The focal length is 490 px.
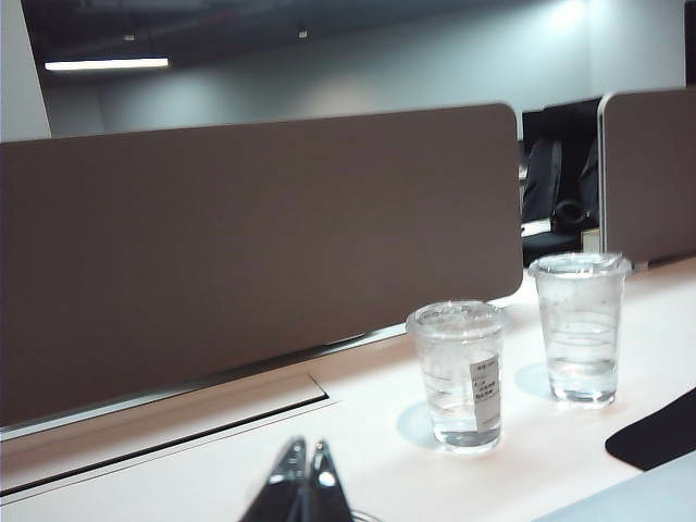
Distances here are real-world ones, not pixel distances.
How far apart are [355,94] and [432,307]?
4.081 meters

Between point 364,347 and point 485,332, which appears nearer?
point 485,332

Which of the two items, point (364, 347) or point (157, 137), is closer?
point (157, 137)

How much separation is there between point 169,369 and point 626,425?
565 millimetres

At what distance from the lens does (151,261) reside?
0.659 metres

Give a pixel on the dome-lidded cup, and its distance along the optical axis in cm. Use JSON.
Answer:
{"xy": [461, 374], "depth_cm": 45.1}

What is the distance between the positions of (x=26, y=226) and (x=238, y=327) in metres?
0.291

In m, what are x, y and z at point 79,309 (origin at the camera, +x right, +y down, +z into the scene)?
(-0.357, 0.061, 0.638)

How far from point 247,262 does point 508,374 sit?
38.4cm

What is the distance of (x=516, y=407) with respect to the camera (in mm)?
549

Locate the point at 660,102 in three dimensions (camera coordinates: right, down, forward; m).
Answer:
(0.568, -0.299, 0.927)

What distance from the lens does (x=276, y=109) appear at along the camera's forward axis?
14.237 feet

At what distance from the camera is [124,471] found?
53.3cm

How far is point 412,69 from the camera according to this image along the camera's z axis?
4.235 m

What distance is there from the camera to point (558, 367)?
533mm

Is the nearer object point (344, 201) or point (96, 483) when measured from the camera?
point (96, 483)

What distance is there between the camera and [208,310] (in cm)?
69.7

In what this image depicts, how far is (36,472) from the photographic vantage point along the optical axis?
0.554 m
